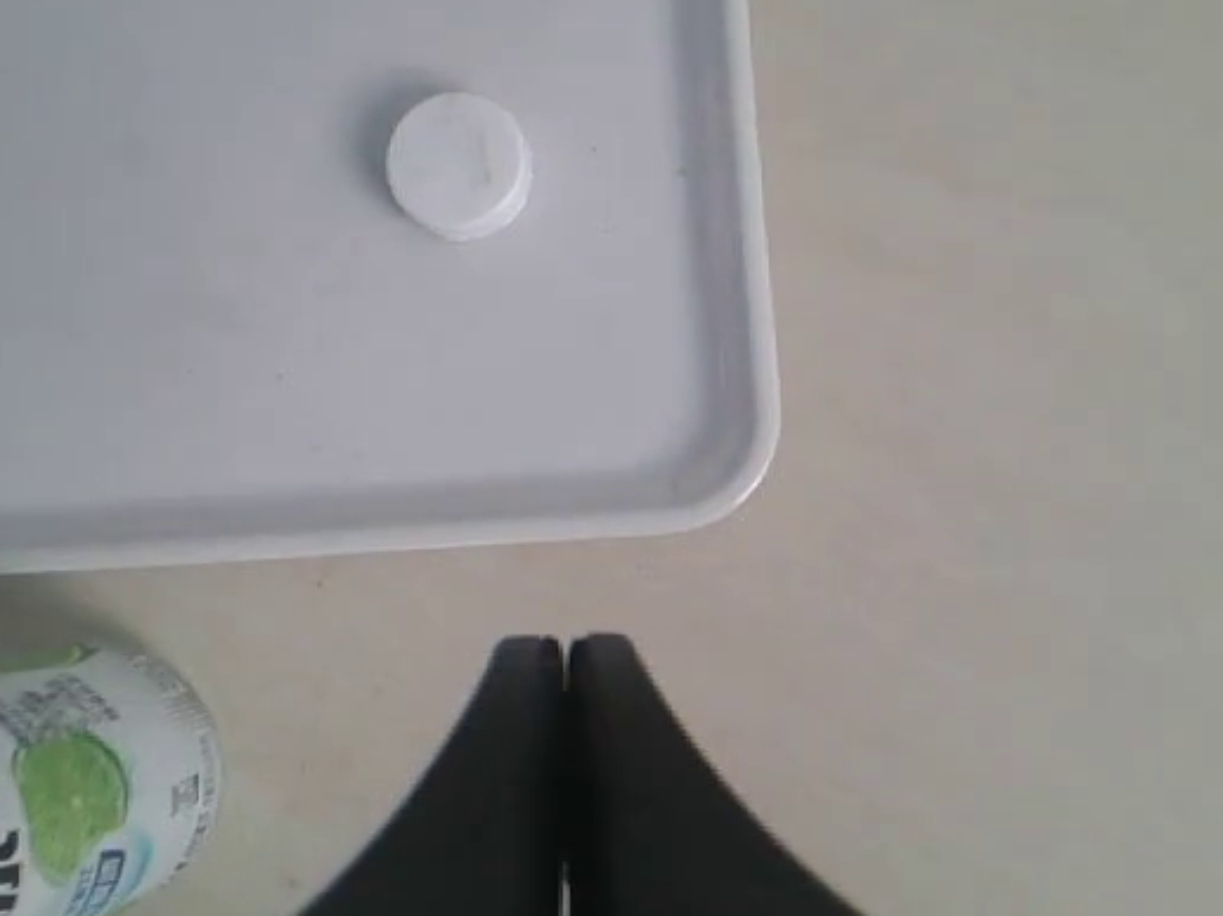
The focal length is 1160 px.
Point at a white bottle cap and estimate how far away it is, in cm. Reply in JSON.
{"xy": [455, 164], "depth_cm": 32.5}
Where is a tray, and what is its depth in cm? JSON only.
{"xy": [157, 351], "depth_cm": 34.4}
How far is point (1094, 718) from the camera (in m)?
0.30
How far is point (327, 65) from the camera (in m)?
0.35
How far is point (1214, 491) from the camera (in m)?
0.30
